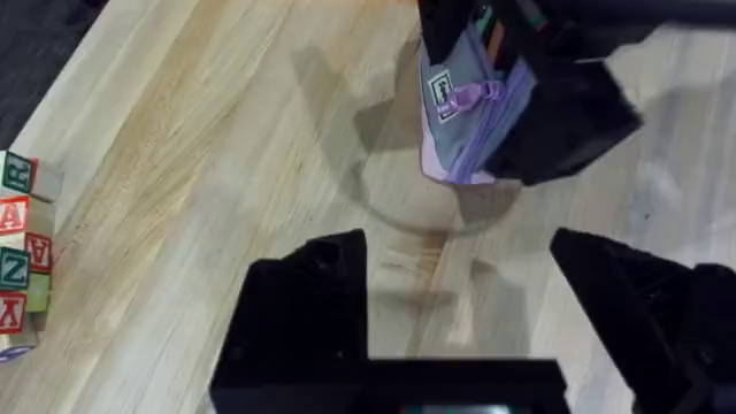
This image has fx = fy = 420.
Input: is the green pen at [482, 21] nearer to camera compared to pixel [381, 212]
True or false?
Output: True
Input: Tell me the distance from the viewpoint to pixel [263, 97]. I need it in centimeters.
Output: 40.0 centimeters
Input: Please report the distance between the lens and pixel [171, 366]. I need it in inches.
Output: 13.3 inches
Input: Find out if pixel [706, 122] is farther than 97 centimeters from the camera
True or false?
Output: False
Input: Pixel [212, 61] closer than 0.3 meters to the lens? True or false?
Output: False
